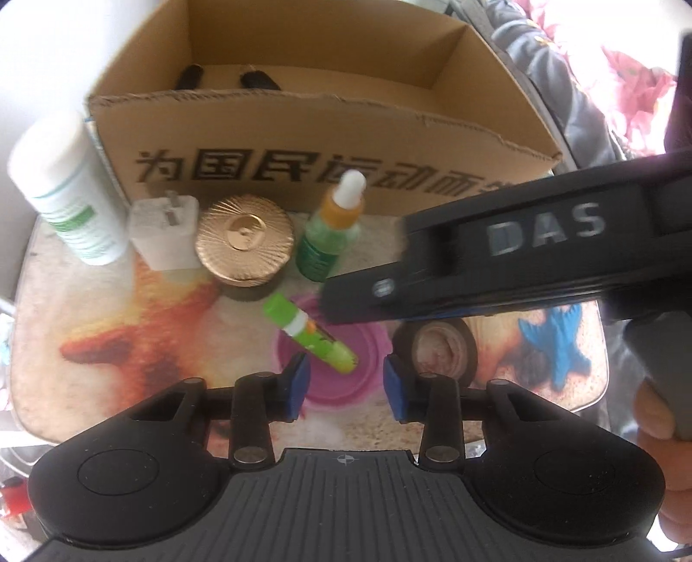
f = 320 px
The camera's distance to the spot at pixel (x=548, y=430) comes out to 6.1 cm.
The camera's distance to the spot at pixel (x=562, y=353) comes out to 26.8 cm.
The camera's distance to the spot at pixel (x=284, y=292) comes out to 21.8 cm.
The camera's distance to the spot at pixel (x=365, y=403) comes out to 20.5 cm.
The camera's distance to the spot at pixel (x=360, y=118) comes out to 15.7 cm.
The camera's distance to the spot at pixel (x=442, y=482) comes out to 5.2 cm.
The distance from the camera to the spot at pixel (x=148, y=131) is 13.7 cm.
